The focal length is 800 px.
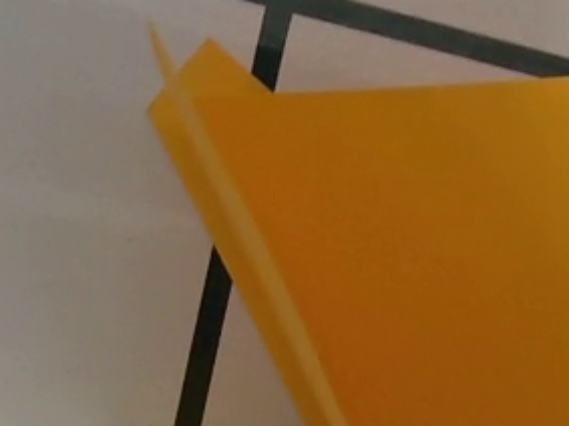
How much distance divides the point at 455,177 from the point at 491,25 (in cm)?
2.4

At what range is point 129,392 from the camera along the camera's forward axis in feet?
0.39

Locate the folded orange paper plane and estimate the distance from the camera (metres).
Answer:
[543,370], 0.110 metres

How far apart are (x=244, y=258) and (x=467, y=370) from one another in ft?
0.12

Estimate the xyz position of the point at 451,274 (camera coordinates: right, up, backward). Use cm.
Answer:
(2.4, -0.9, -11.1)

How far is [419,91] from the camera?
115 mm

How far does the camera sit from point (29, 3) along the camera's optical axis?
11.9 cm

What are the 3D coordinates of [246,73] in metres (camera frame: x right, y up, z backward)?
(-0.005, 0.020, -0.118)

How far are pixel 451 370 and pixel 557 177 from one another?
0.103ft

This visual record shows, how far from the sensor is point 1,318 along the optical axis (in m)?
0.12

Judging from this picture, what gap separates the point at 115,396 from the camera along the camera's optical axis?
0.12 metres

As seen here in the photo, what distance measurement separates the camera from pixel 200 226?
0.388 feet

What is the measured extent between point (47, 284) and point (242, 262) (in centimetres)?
2.8

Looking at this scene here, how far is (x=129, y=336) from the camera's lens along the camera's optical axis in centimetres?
11.8

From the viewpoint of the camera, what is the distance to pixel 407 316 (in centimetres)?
11.1
